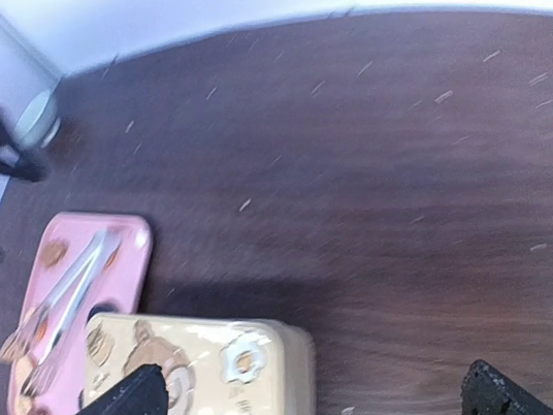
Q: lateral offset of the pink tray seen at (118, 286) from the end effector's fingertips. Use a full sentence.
Compared with the fingertips, the pink tray sits off to the side by 208 millimetres left.
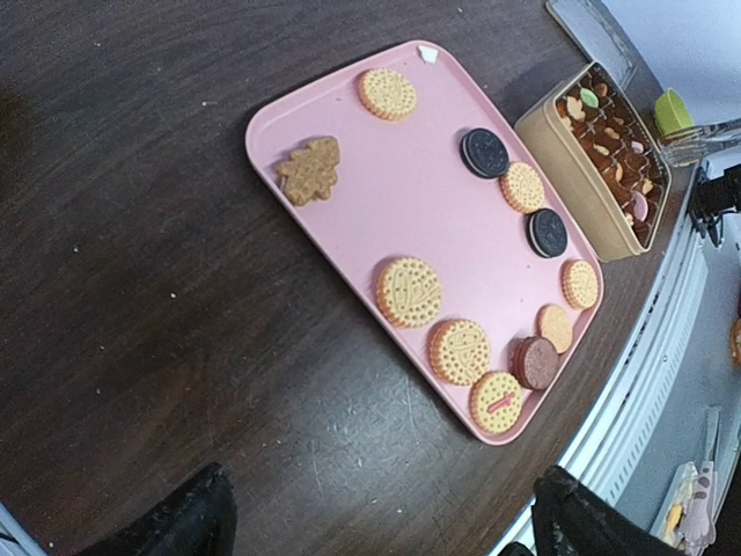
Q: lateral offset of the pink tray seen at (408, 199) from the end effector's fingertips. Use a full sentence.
Compared with the fingertips, the pink tray sits off to the side by 17 millimetres right.
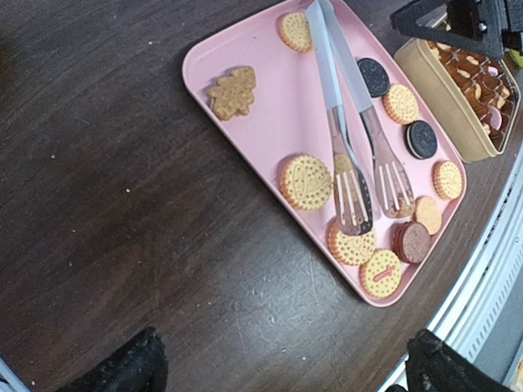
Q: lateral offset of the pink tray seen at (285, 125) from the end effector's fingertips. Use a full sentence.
Compared with the fingertips, the pink tray sits off to the side by 2 millimetres left.
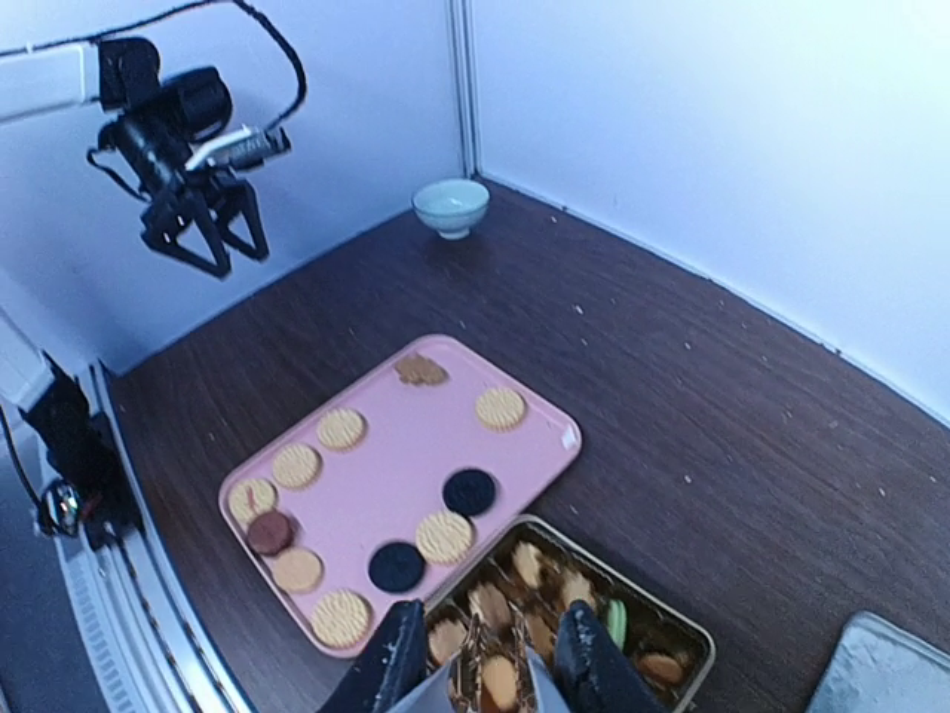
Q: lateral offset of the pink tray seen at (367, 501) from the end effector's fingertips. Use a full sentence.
Compared with the fingertips, the pink tray sits off to the side by 106 millimetres left.
